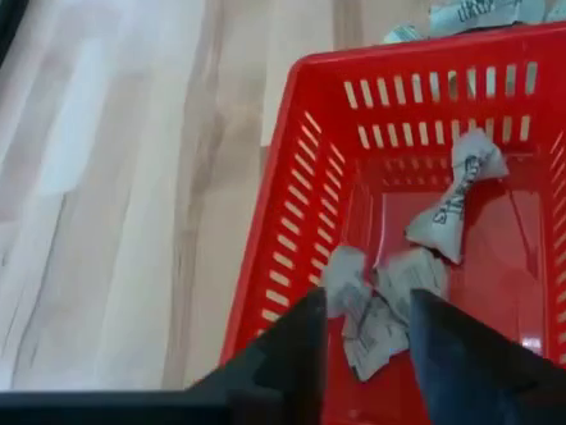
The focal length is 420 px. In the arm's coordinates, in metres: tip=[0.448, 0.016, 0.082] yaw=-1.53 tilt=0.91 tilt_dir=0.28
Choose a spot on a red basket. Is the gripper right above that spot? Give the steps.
Red basket: pixel (301, 179)
Where the gripper would land: (400, 351)
Error right in the image ≈ -0.029 m
Error up in the image ≈ 0.064 m
Image right, in the arm's axes = (cos(yaw), sin(yaw)) = (cos(-1.53), sin(-1.53)) = (0.041, -0.999)
Image up, in the arm's axes = (-sin(yaw), cos(yaw)) = (0.999, 0.041)
Move = error right · image right + error up · image up = -0.029 · (0.041, -0.999) + 0.064 · (0.999, 0.041) = (0.063, 0.032) m
New position = tip + move = (0.448, 0.016) + (0.063, 0.032) = (0.511, 0.048) m
Length of the move = √(0.063² + 0.032²) = 0.071 m
Lined up (within 0.02 m)? 0.071 ≥ 0.02, so no
